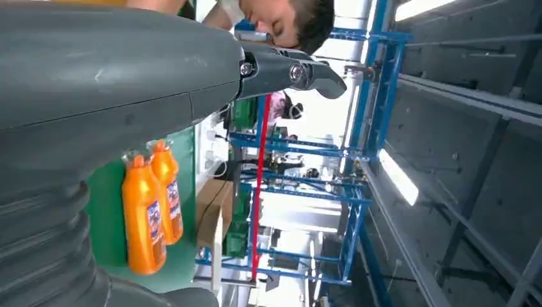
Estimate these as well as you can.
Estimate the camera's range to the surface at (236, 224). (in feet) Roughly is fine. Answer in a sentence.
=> I'd say 10 feet.
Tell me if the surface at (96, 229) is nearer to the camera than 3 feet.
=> yes
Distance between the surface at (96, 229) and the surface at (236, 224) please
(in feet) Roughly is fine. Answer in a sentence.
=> It's about 9 feet.
